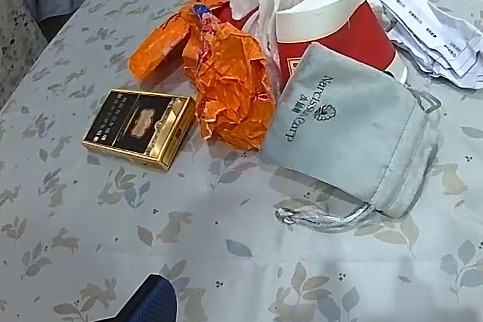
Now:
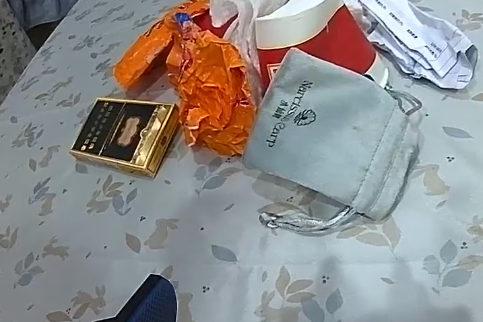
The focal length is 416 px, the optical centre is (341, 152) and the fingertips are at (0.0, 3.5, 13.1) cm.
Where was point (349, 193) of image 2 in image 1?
[368, 190]
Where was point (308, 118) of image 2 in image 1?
[328, 113]
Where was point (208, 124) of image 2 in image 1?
[225, 117]
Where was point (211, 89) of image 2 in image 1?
[230, 82]
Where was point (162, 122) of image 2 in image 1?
[177, 115]
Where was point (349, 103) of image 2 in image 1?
[370, 100]
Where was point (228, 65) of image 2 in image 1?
[248, 58]
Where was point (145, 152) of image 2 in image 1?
[159, 144]
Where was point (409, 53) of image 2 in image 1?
[428, 52]
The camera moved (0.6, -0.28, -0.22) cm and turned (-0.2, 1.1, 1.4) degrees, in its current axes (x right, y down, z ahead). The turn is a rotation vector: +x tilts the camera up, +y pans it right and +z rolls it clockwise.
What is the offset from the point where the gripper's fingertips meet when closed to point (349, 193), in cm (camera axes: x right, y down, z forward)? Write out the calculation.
Same point in image 1: (368, 190)
Lens distortion: small
With the camera's turn undone = (368, 190) rotated by (0.2, -1.1, -1.4) degrees = (361, 188)
Shift in x = 361 − 349 = 12 px
Pixels from centre = 361 − 341 = 20 px
Depth = (focal length × move right − pixels from centre × move ahead) ÷ shift = (416 × 0.6 − 20 × (-0.22)) ÷ 12 = (249.6 − (-4.4)) ÷ 12 = 254 ÷ 12 = 21.2 cm
Right of the camera = (x − centre x) × depth ÷ focal length = (349 − 341) × 21.2 ÷ 416 = 0.4 cm
Down from the camera = (y − centre y) × depth ÷ focal length = (193 − 152) × 21.2 ÷ 416 = 2.1 cm
Offset = (right, down, depth) − fingertips = (0.4, 2.1, 21.2) − (0.0, 3.5, 13.1) = (0.4, -1.4, 8.1) cm
Between the fingers? no
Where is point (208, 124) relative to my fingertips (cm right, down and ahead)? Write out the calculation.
Same point in image 1: (225, 117)
Lens distortion: small
With the camera's turn undone = (225, 117) rotated by (0.2, -1.1, -1.4) degrees = (215, 118)
Shift in x = 215 − 208 = 7 px, too small to triangulate
Depth by eye ≈ 24.6 cm
Right of the camera ≈ -8.2 cm
Down from the camera ≈ -1.7 cm
Offset = (right, down, depth) − fingertips = (-8.2, -1.7, 24.6) − (0.0, 3.5, 13.1) = (-8.2, -5.2, 11.5) cm
Between the fingers? no
